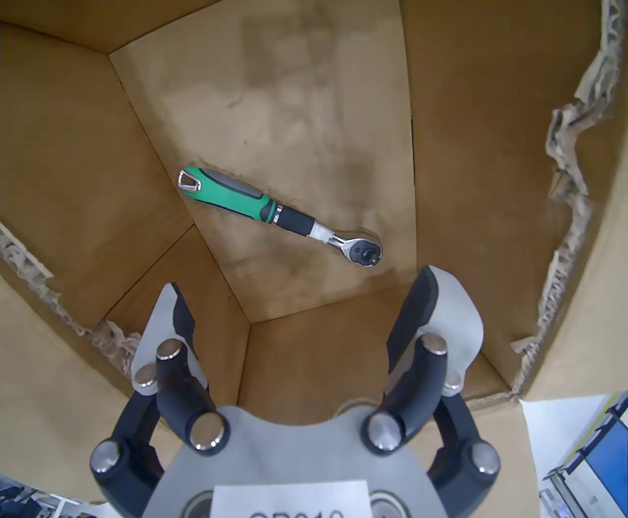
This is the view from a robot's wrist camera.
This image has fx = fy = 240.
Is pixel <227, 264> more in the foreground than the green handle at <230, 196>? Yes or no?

no

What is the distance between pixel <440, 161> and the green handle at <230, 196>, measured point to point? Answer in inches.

It's about 7.0in.

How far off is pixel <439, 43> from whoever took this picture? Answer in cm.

I'd say 14.4cm.

